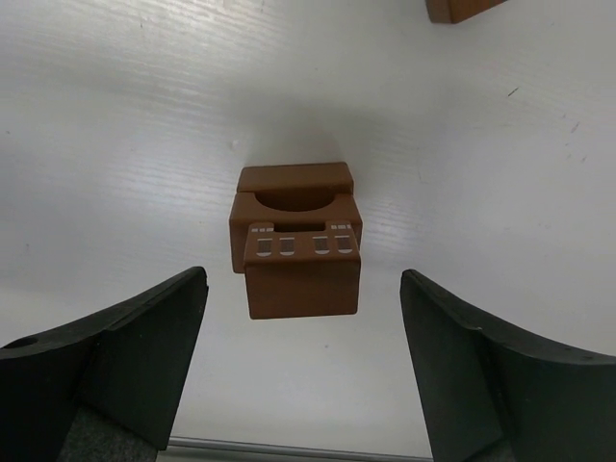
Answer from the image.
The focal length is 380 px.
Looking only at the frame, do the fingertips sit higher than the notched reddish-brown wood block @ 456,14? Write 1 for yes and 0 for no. 0
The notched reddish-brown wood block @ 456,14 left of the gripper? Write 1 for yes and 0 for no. 0
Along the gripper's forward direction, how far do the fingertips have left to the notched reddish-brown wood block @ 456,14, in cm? 8.9 cm
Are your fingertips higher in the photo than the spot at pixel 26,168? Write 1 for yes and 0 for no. 0
